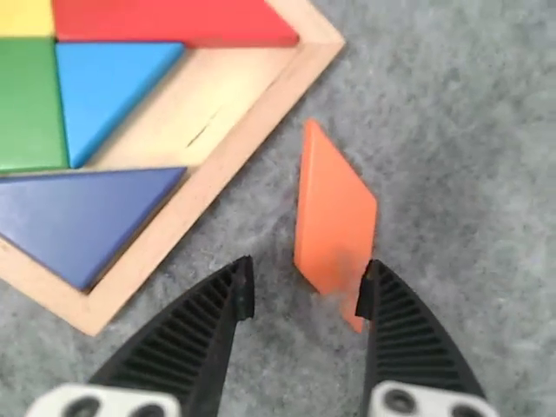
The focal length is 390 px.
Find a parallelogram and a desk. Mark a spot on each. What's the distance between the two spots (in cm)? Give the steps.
Parallelogram: pixel (334, 209), depth ≈ 13.5 cm
Desk: pixel (469, 130), depth ≈ 14.7 cm
Gap in the image plane ≈ 6.0 cm
Depth gap = 14.7 - 13.5 = 1.2 cm
Straight-line distance = √(gap in the image plane² + depth gap²) = √(6.0² + 1.2²) = 6.1 cm
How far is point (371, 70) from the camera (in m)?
0.138
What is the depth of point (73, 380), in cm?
12.8
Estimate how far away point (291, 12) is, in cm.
12.3
